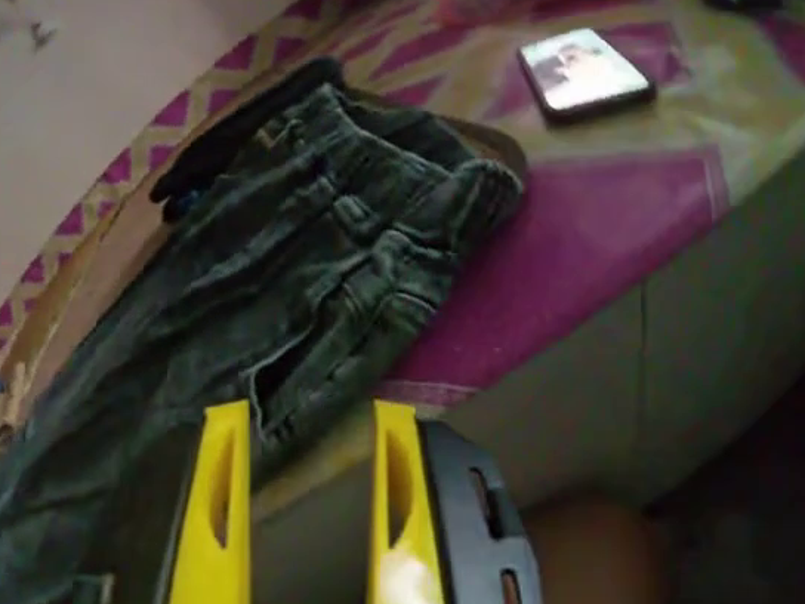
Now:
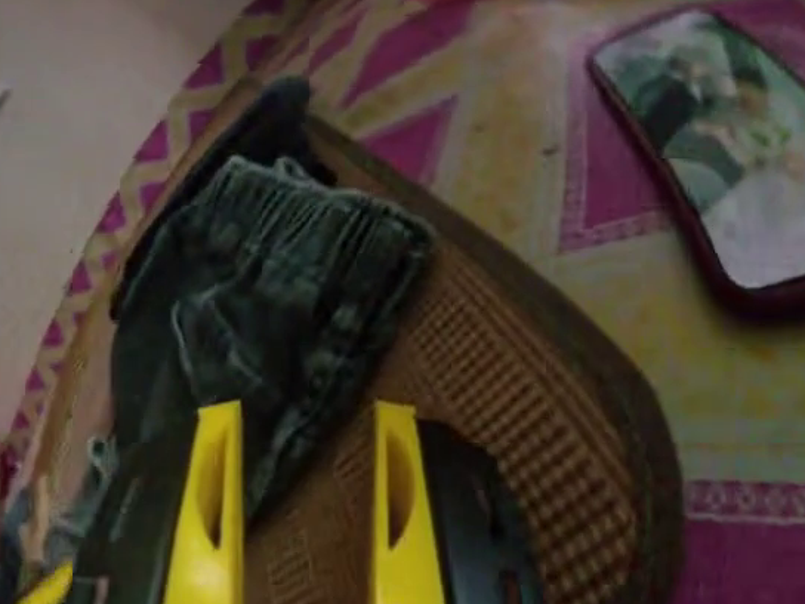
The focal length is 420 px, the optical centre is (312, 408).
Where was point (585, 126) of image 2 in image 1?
[510, 81]
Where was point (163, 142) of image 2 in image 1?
[182, 111]
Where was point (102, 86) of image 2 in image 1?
[141, 49]
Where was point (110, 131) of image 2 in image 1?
[137, 90]
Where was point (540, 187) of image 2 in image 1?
[480, 104]
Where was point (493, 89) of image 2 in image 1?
[466, 69]
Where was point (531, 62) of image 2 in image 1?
[492, 58]
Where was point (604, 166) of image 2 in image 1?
[514, 94]
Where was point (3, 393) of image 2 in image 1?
out of view
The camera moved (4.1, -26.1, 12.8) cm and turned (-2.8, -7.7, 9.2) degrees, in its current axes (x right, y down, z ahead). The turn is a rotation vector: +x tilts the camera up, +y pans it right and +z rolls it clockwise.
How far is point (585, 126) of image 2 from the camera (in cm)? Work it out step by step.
Same point in image 1: (510, 81)
Lens distortion: too large to triangulate
Depth: about 20.2 cm
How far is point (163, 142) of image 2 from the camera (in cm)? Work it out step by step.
Same point in image 1: (182, 111)
Lens distortion: too large to triangulate
Depth: about 179.5 cm
